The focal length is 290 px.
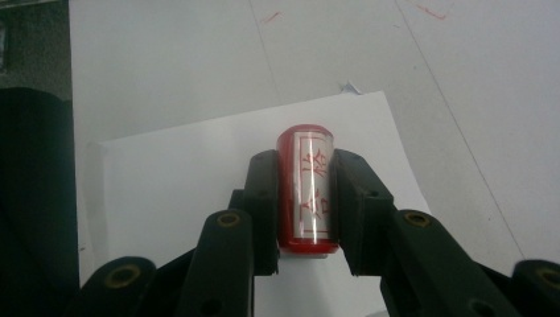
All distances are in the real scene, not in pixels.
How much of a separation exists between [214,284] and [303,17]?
16.8cm

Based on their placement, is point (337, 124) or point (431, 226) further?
point (337, 124)

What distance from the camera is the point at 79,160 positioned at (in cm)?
13.9

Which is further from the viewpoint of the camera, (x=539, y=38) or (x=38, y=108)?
(x=38, y=108)

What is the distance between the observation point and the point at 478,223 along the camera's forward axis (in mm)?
140

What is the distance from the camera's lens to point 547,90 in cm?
16.6

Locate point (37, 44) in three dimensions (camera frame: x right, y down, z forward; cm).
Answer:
(-72.6, -34.2, 85.6)

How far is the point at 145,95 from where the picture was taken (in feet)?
0.504

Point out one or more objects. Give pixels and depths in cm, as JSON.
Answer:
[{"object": "paper sheets", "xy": [190, 178], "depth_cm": 13.7}, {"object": "red stamp", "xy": [305, 192], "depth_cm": 8.8}]

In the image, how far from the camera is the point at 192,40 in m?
0.166

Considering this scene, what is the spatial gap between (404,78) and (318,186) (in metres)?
0.112

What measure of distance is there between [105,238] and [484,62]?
226 millimetres

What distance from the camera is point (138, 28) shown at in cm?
16.8

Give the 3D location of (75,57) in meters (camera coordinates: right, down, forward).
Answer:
(-0.113, -0.056, 0.158)

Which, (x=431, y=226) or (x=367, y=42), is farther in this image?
(x=367, y=42)

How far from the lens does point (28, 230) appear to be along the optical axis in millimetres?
205

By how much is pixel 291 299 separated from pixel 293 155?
0.225 ft

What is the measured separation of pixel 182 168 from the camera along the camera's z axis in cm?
13.8
